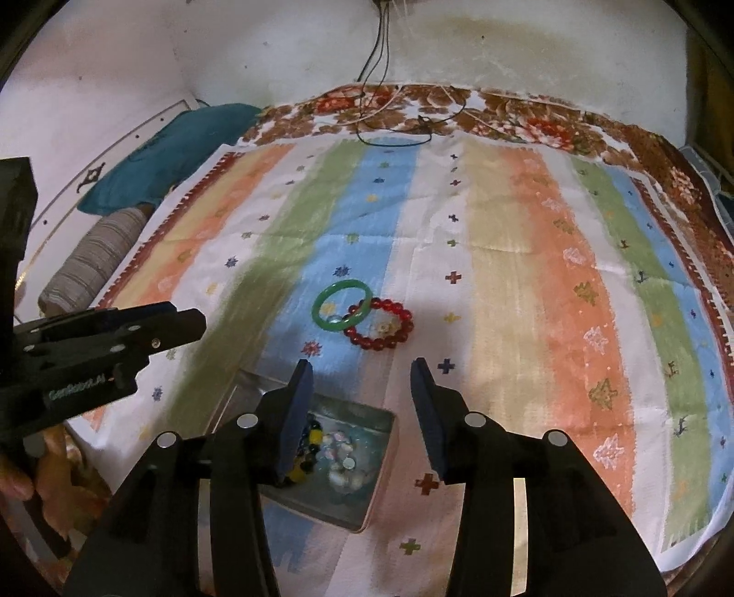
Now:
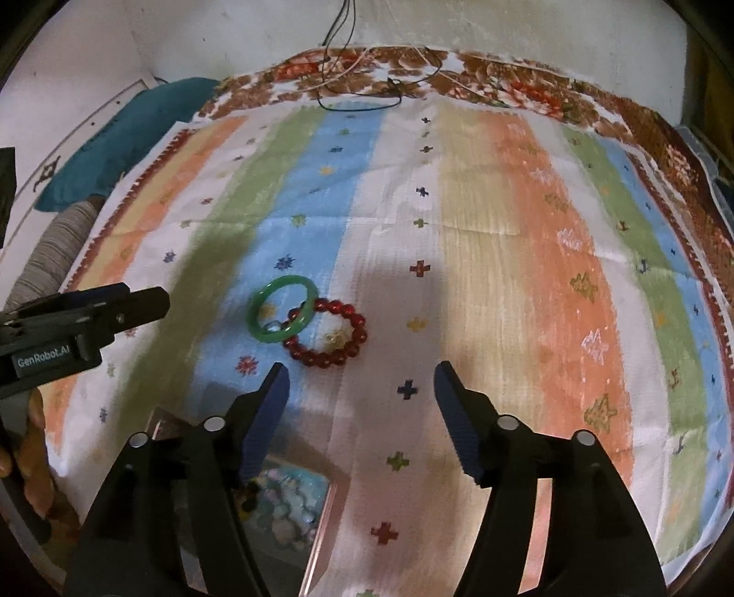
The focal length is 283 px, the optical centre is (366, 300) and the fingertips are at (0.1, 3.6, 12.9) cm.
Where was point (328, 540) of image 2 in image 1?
[378, 494]
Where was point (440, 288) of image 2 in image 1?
[469, 292]
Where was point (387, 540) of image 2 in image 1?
[429, 490]
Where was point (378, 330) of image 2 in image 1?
[422, 322]
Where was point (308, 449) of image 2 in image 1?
[365, 414]
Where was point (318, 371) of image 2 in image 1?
[373, 353]
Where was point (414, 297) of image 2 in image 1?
[449, 298]
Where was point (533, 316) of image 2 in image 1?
[543, 314]
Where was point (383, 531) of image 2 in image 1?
[426, 482]
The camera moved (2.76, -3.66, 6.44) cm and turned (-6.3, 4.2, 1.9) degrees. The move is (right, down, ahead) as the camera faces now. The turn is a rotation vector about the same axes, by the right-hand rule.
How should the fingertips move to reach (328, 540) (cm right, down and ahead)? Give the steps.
In image 1: (378, 494)
Lens distortion: too large to triangulate
Depth ≈ 15.0 cm
Right of the camera ≈ -2.7 cm
Down from the camera ≈ 17.6 cm
From the fingertips = (right, down, depth) − fingertips = (-2.7, 17.6, 15.0) − (0.1, 3.6, 12.9) = (-2.8, 14.0, 2.1) cm
Between the fingers? no
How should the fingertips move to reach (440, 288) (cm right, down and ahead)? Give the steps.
In image 1: (469, 292)
Lens distortion: small
Corrected for the turn = (469, 292) rotated by (6.3, -4.2, -1.9) degrees = (446, 258)
Disparity in y = 258 − 288 = -30 px
Pixels from centre = 258 − 300 = -42 px
Depth = (focal length × move down − pixels from centre × move ahead) ÷ disparity = (283 × (-3.66) − (-42) × 6.44) ÷ (-30) = (-1035.78 − (-270.48)) ÷ (-30) = -765.3 ÷ (-30) = 25.5 cm
Right of the camera ≈ 6.8 cm
Down from the camera ≈ -1.1 cm
From the fingertips = (right, down, depth) − fingertips = (6.8, -1.1, 25.5) − (0.1, 3.6, 12.9) = (6.7, -4.7, 12.6) cm
Between the fingers? no
